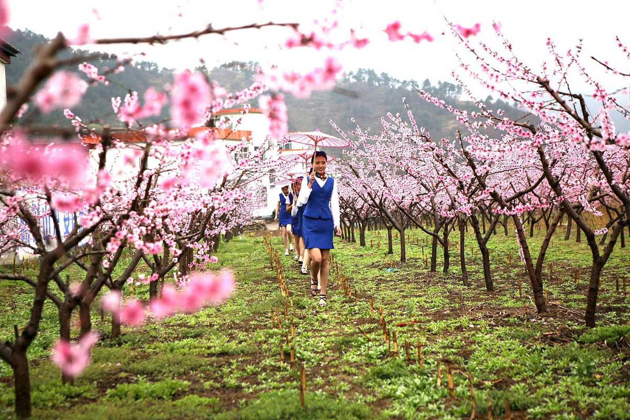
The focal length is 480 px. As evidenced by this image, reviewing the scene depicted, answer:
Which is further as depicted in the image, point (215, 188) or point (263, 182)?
point (263, 182)

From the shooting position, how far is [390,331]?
17.5 feet

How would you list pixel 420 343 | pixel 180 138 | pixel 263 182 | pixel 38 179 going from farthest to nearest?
pixel 263 182 > pixel 420 343 > pixel 180 138 > pixel 38 179

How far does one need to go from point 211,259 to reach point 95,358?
1695mm

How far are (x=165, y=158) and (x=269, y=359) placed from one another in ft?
6.96

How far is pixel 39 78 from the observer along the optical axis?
1.75 meters

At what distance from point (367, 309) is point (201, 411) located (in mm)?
3515

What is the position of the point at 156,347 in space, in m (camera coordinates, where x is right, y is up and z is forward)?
(-1.65, -1.43, 5.05)

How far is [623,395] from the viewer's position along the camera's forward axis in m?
3.30

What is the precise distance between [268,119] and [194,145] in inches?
27.8

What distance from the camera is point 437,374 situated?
3.86 m

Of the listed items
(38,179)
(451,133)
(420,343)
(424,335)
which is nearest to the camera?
(38,179)

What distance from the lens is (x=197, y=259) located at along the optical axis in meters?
12.3

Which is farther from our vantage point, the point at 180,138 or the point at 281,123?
the point at 180,138

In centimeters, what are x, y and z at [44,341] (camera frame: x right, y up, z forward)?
(-296, -144, 528)

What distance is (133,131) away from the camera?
98.0 inches

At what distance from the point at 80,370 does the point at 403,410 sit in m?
2.56

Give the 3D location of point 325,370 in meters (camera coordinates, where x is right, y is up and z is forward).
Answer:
(0.09, -1.42, 4.28)

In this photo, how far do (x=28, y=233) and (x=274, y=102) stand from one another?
39.3 feet

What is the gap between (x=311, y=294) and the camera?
7.80m

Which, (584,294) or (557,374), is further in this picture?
(584,294)

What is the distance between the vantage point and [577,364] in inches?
153

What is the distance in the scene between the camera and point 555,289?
7.49 metres
